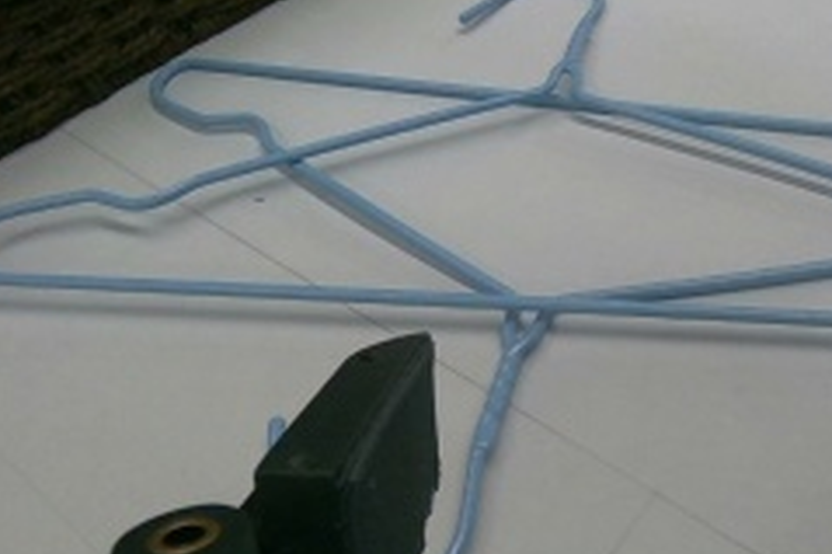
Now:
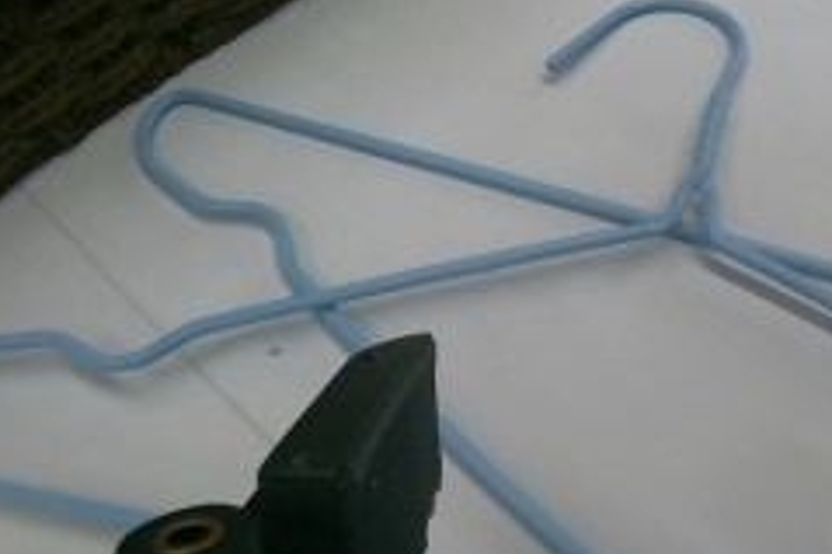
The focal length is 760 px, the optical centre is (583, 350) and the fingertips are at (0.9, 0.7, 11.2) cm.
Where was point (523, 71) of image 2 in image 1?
[445, 28]
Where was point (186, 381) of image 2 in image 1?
[192, 223]
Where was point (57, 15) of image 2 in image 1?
out of view
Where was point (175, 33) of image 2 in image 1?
[181, 20]
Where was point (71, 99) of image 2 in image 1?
[102, 60]
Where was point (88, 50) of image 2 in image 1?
[117, 25]
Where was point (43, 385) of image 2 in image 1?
[82, 237]
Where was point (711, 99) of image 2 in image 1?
[580, 28]
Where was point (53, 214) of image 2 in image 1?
[86, 141]
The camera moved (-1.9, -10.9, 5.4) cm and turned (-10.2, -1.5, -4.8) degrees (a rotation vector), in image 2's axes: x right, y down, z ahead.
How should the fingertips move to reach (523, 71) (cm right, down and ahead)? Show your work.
Same point in image 1: (445, 28)
Lens distortion: small
Corrected for the turn = (445, 28) rotated by (10.2, 1.5, 4.8) degrees = (489, -156)
Disparity in y = -156 - 71 = -227 px
Pixels from centre = -156 - 350 = -506 px
Depth = (focal length * move down - pixels from centre * move ahead) / disparity = (760 * (-10.9) - (-506) * 5.4) / (-227) = (-8284 - (-2732.4)) / (-227) = -5551.6 / (-227) = 24.5 cm
Right of the camera = (x - centre x) * depth / focal length = (523 - 583) * 24.5 / 760 = -1.9 cm
Down from the camera = (y - centre y) * depth / focal length = (71 - 350) * 24.5 / 760 = -9.0 cm
From the fingertips = (right, down, depth) - fingertips = (-1.9, -9.0, 24.5) - (0.9, 0.7, 11.2) = (-2.8, -9.7, 13.3) cm
Is that point where the fingertips would close? no
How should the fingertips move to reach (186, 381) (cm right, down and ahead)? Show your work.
Same point in image 1: (192, 223)
Lens distortion: small
Corrected for the turn = (192, 223) rotated by (10.2, 1.5, 4.8) degrees = (216, 47)
Disparity in y = 47 - 381 = -334 px
Pixels from centre = 47 - 350 = -303 px
Depth = (focal length * move down - pixels from centre * move ahead) / disparity = (760 * (-10.9) - (-303) * 5.4) / (-334) = (-8284 - (-1636.2)) / (-334) = -6647.8 / (-334) = 19.9 cm
Right of the camera = (x - centre x) * depth / focal length = (186 - 583) * 19.9 / 760 = -10.4 cm
Down from the camera = (y - centre y) * depth / focal length = (381 - 350) * 19.9 / 760 = 0.8 cm
From the fingertips = (right, down, depth) - fingertips = (-10.4, 0.8, 19.9) - (0.9, 0.7, 11.2) = (-11.3, 0.1, 8.7) cm
Is that point where the fingertips would close? no
